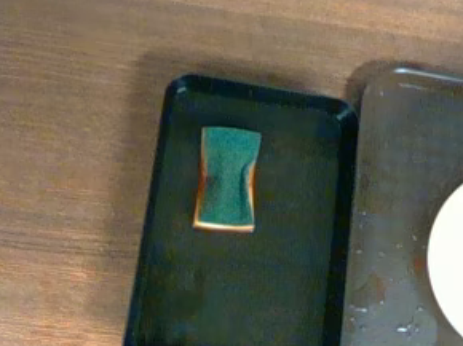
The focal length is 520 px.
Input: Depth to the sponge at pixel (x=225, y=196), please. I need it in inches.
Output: roughly 19.1 in
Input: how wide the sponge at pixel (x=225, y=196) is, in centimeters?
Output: roughly 4.9 cm
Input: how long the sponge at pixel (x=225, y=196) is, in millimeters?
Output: roughly 98 mm
